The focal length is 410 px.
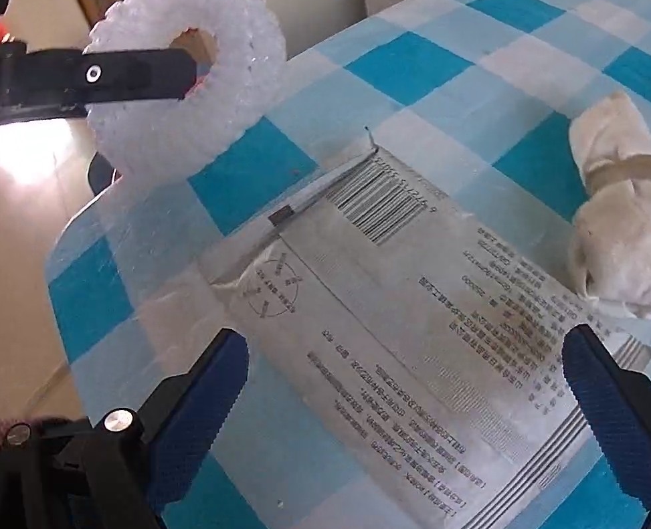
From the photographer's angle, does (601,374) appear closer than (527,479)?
Yes

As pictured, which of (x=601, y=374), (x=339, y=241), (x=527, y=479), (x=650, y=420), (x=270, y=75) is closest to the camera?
(x=650, y=420)

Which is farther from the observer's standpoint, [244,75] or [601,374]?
[244,75]

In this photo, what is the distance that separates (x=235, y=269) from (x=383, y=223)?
66 mm

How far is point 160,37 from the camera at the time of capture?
0.428 ft

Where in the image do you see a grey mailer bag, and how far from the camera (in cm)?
[418,311], 14.8 cm

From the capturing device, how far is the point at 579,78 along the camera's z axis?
0.186m

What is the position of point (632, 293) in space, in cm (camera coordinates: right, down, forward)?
(9.6, 1.2, 10.5)

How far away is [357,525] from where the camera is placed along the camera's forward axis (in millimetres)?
118

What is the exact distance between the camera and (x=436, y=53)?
217 mm

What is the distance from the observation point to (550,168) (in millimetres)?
163

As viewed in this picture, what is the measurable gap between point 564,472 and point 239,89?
6.78 inches

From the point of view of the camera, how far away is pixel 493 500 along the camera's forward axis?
0.365ft

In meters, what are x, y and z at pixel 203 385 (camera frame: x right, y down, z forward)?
(-0.031, 0.030, 0.096)

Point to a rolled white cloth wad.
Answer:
(626, 218)

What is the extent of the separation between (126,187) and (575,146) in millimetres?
233

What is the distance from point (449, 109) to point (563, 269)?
102 mm

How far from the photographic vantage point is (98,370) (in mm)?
167

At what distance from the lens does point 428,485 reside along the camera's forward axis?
0.391ft
